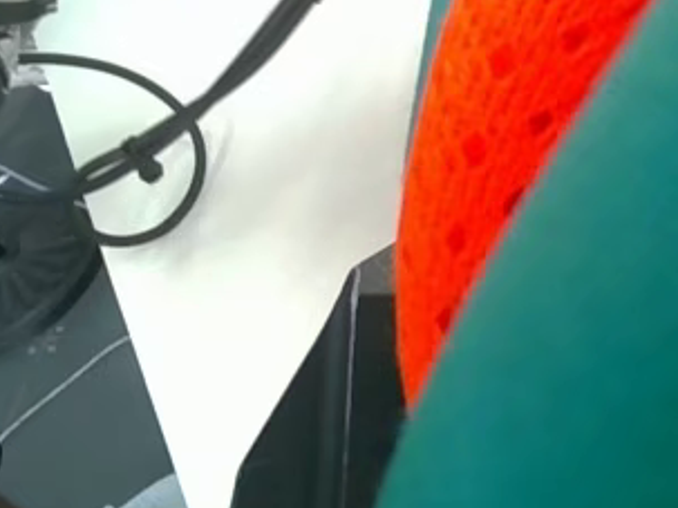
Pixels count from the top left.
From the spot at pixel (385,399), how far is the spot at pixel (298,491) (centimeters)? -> Around 1.0 cm.
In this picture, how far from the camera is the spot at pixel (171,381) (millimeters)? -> Around 314 mm.
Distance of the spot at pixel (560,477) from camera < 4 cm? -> No.
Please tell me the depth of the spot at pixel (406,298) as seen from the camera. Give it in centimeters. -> Around 6.8 cm.
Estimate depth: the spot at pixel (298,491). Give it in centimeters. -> Around 6.8 cm.
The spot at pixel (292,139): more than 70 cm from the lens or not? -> No.
